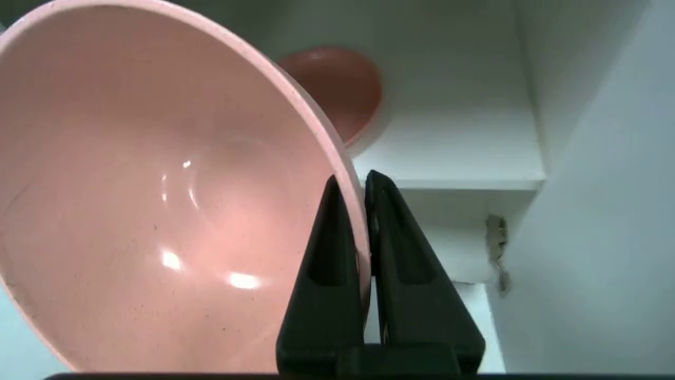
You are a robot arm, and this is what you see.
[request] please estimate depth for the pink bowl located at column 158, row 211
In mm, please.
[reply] about 161 mm
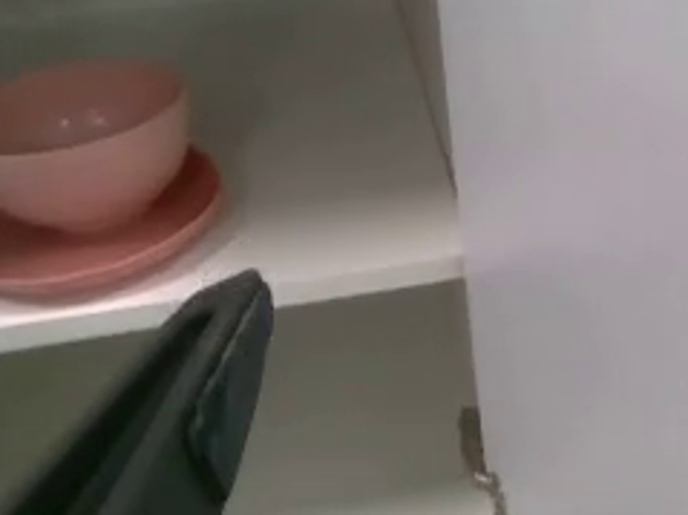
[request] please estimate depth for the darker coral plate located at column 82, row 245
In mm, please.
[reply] about 591 mm
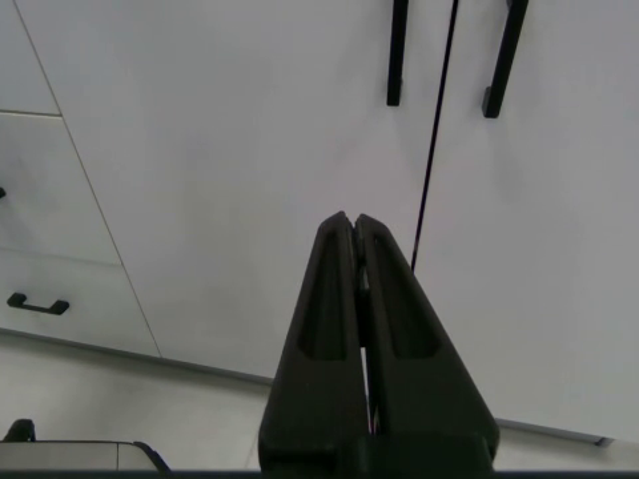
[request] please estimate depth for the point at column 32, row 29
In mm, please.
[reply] about 401 mm
